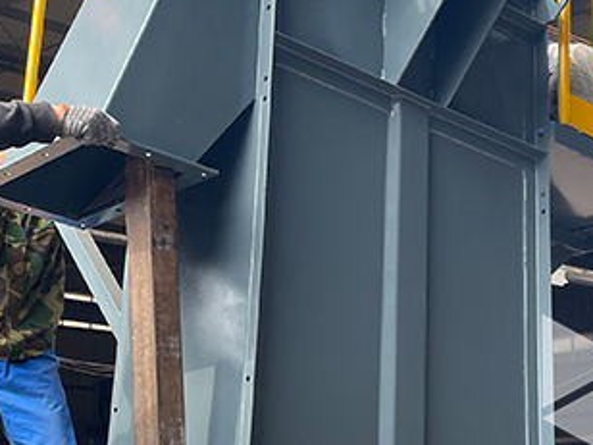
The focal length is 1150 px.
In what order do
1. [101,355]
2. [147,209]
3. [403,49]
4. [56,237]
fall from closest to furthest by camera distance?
[147,209], [403,49], [56,237], [101,355]

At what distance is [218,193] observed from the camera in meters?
3.65

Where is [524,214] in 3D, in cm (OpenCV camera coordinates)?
(90, -3, 458)

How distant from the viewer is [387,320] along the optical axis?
384cm

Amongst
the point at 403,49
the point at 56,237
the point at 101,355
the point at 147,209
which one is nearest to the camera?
the point at 147,209

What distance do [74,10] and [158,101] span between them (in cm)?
1311

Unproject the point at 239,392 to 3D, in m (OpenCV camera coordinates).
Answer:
(-0.17, 0.50, 3.38)

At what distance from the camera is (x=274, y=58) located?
3.68 meters

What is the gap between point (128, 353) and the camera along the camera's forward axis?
12.5ft

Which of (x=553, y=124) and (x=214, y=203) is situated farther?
(x=553, y=124)

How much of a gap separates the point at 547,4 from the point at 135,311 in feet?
7.94

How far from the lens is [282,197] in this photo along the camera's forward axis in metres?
3.61

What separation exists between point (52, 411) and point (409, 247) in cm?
164

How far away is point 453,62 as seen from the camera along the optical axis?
4.27 metres

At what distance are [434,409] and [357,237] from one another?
2.17ft

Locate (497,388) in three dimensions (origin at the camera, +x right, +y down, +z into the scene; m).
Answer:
(0.74, 0.61, 4.27)

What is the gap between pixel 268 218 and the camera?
3566mm

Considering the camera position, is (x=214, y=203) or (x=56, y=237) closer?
(x=214, y=203)

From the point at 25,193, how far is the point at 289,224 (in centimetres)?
88

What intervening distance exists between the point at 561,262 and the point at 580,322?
23391 mm

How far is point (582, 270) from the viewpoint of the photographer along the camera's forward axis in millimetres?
13237

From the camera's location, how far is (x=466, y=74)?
4.39 metres

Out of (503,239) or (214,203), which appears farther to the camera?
(503,239)
